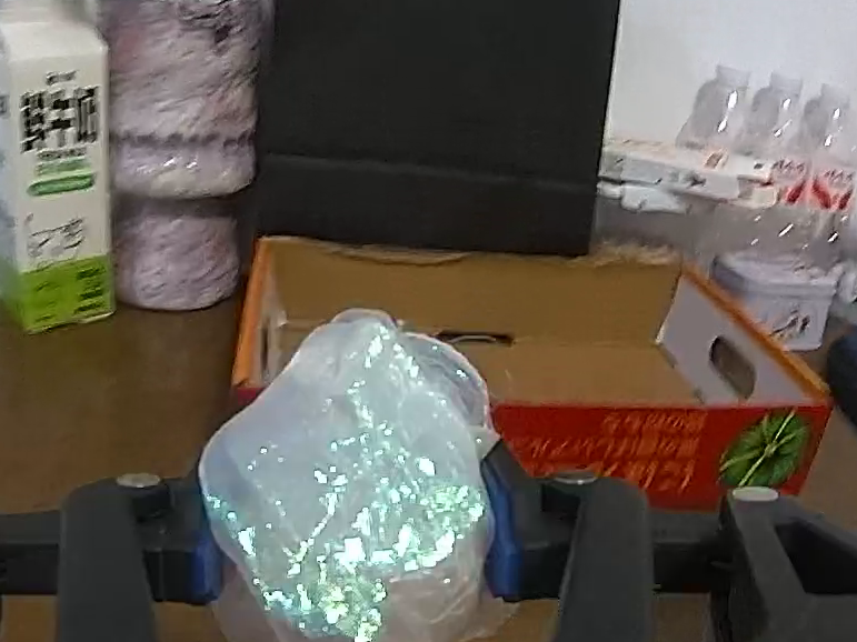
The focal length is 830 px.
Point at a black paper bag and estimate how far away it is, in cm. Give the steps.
Location: (432, 102)
Edges: (270, 56), (608, 92)
Size in the image = sqrt((608 - 270)**2 + (92 - 56)**2) = 340 px
Physical size ~ 24.8 cm
Depth = focal length * physical size / size in the image = 830 * 24.8 / 340 = 60.5 cm
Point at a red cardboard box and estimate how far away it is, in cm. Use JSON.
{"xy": [630, 369], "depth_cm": 59.4}
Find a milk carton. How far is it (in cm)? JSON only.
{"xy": [43, 62], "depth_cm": 51.8}
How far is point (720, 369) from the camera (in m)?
0.533
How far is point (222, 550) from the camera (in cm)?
10.7
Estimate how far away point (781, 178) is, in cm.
69.3
